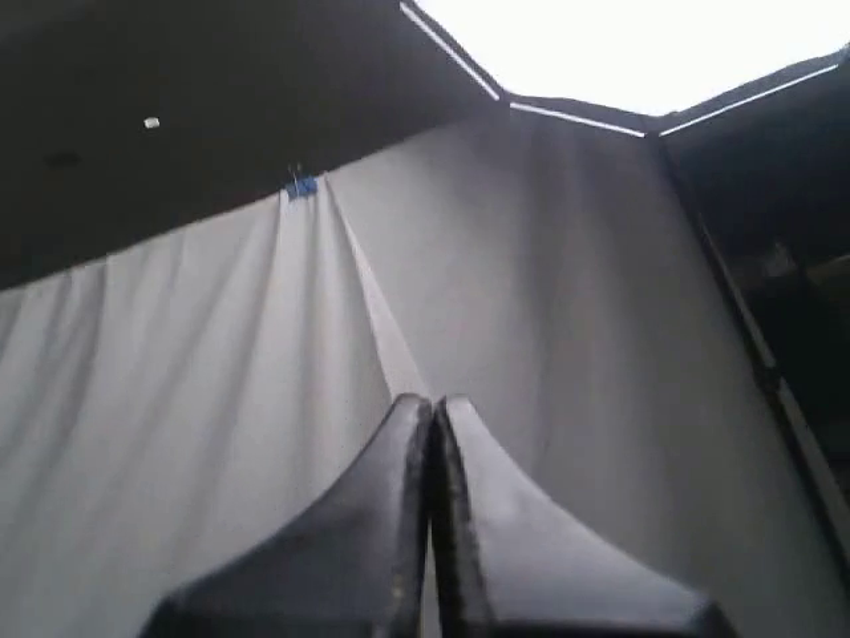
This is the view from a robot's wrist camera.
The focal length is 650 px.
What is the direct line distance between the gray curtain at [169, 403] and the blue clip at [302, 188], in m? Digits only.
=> 0.452
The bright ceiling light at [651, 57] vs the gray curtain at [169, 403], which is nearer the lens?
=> bright ceiling light
